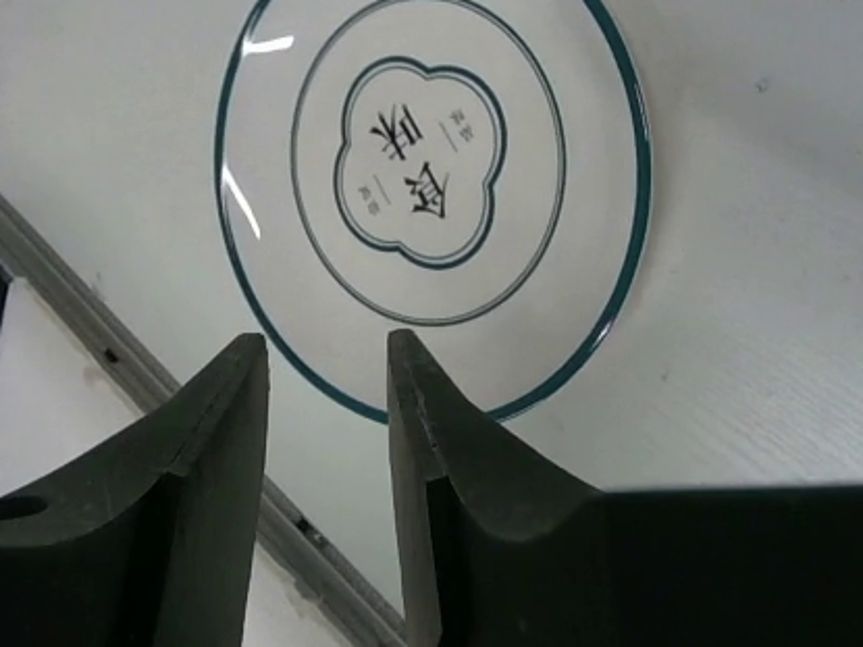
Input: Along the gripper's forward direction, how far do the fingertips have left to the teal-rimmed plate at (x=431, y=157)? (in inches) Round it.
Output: Something like 5 in.
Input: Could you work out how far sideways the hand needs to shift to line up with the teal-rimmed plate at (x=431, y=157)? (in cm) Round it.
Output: 3 cm right to line up with the teal-rimmed plate at (x=431, y=157).
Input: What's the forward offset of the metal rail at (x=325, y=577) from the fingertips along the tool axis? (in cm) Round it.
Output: 4 cm more.
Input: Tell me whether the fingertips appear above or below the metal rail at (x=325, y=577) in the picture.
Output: In the picture, the fingertips are above the metal rail at (x=325, y=577).
